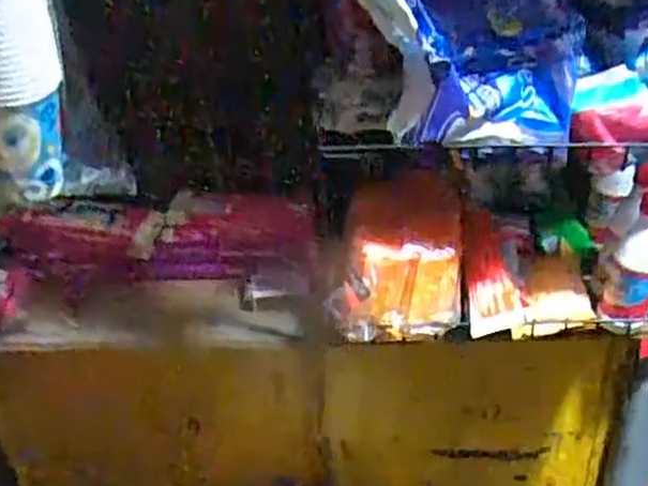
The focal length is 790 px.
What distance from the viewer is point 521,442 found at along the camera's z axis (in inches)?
40.53

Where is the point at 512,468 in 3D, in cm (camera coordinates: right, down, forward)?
(26.2, 31.5, 106.4)

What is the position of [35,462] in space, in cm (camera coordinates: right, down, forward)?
(-35.7, 27.9, 104.3)

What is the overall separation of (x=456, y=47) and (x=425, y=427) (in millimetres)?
608

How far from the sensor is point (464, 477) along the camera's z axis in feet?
3.56

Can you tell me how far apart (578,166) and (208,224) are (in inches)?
14.70

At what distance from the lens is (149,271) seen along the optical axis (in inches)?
32.78

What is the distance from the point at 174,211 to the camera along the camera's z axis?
0.80 meters

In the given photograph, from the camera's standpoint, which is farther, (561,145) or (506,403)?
(506,403)

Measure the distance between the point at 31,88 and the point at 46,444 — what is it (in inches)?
23.77

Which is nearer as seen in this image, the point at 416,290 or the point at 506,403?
the point at 416,290

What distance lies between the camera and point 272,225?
810 mm

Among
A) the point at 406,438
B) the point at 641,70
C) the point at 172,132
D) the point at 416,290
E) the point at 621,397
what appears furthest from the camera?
the point at 406,438

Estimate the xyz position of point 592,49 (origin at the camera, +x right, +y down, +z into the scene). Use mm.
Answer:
(203, -146, 586)

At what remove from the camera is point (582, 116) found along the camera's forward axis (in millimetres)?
559

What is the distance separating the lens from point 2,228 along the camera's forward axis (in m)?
0.81

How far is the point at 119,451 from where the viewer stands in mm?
1068

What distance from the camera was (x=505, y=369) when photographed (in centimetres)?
95.8

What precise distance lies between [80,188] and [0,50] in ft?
0.42

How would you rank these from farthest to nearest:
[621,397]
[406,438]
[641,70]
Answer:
[406,438], [621,397], [641,70]

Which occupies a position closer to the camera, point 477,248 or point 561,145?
point 561,145

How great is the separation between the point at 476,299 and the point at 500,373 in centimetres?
32.4

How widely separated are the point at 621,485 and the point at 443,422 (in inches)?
10.76
